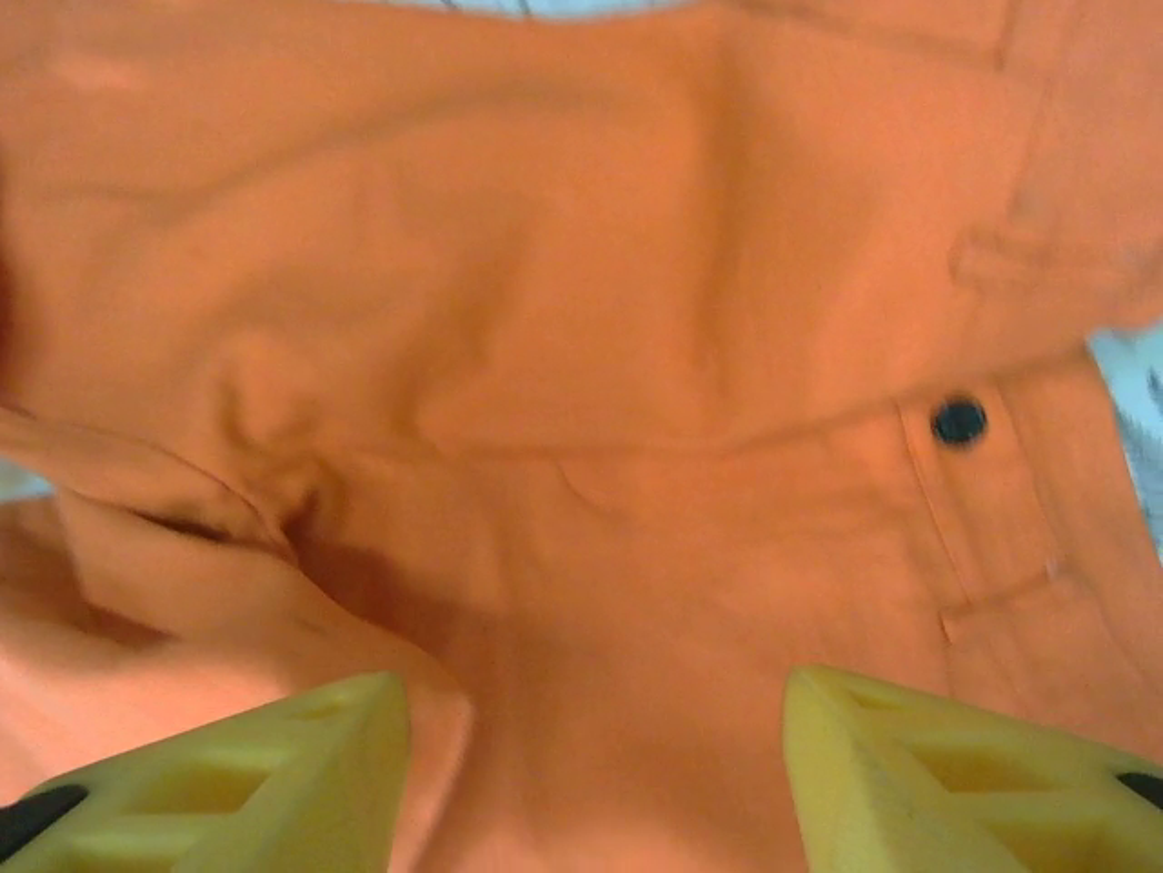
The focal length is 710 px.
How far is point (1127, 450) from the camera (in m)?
0.280
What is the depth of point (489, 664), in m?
0.278
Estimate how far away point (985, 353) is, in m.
0.249
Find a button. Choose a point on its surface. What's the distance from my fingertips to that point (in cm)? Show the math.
Where the fingertips would meet: at (595, 706), depth ~ 9.3 cm
Button: at (958, 422), depth ~ 28.5 cm
Ahead = object depth - fingertip depth = 28.5 - 9.3 = 19.2 cm
Right of the fingertips ~ 14.9 cm
Down from the fingertips ~ -4.1 cm
Total distance = sqrt(ahead**2 + right**2 + down**2) = sqrt(19.2**2 + 14.9**2 + (-4.1)**2) = 24.6 cm
